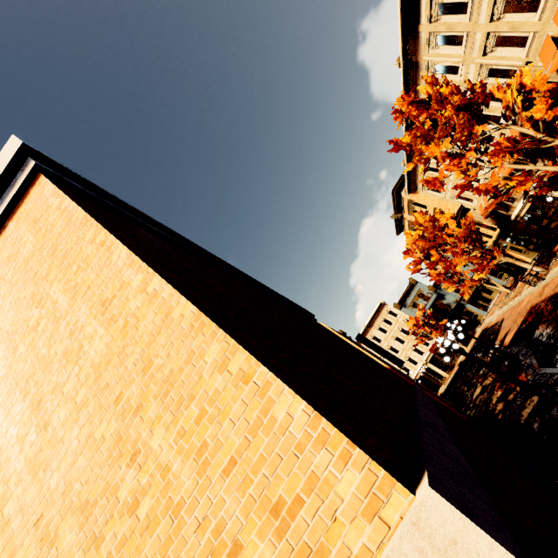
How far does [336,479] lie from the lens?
58.0 inches

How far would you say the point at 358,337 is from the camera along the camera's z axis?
2939cm

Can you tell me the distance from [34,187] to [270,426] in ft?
16.6

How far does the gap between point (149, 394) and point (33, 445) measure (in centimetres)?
144

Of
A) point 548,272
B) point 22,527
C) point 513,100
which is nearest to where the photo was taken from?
point 22,527

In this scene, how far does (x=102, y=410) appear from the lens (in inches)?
91.3

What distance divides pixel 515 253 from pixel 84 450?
126 feet

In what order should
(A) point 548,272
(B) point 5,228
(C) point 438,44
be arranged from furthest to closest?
(A) point 548,272
(C) point 438,44
(B) point 5,228

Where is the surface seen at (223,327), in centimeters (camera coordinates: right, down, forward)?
(-43, 37, 215)

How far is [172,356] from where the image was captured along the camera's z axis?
218 cm

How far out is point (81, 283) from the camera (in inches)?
117

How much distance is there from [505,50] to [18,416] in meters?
23.2

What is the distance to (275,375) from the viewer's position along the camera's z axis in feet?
5.91

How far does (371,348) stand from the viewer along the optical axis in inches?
1125

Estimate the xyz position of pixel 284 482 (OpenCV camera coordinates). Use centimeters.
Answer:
(3, 115, 158)

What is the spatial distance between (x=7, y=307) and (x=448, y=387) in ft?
138

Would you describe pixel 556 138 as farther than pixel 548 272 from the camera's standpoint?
No

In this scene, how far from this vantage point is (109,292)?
2.74 meters

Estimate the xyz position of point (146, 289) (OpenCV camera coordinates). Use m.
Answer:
(-1.21, 0.09, 2.53)

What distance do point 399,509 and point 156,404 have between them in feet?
5.56

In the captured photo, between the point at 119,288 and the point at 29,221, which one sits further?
the point at 29,221

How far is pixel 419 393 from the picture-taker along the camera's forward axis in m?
7.82

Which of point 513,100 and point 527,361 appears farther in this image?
point 527,361
